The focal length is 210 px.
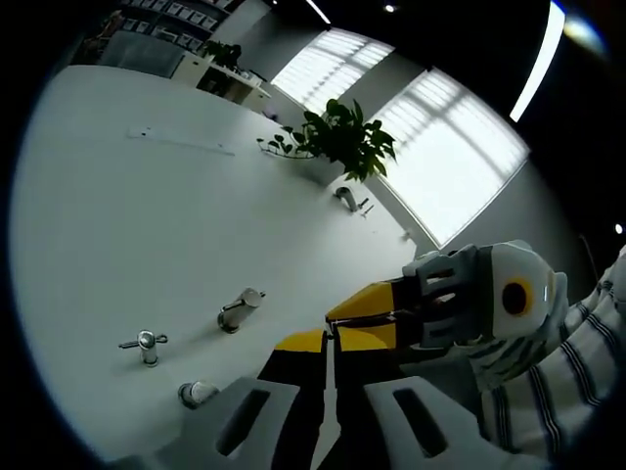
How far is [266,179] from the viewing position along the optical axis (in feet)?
1.650

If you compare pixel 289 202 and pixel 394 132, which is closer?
pixel 289 202

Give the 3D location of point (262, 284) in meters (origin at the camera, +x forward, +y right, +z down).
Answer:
(0.276, -0.090, 0.062)

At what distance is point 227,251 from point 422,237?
7.592 feet

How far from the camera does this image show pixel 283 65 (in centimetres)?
291.2

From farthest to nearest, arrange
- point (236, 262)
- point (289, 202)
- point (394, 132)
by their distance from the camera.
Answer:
point (394, 132) > point (289, 202) > point (236, 262)

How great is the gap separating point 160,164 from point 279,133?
0.841m

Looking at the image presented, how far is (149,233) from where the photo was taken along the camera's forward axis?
0.181 meters

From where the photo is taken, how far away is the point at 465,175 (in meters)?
1.954

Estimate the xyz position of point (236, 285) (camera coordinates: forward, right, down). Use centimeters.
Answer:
(24.1, -11.5, 5.8)

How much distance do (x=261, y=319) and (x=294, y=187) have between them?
0.449 meters

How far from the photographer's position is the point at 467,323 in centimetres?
13.1

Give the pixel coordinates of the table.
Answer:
(118, 216)

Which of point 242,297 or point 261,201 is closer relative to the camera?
point 242,297

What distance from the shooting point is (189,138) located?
14.17 inches

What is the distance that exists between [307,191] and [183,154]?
0.411 m

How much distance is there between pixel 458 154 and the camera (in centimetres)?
195.0

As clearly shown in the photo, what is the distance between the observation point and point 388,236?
111.5 cm
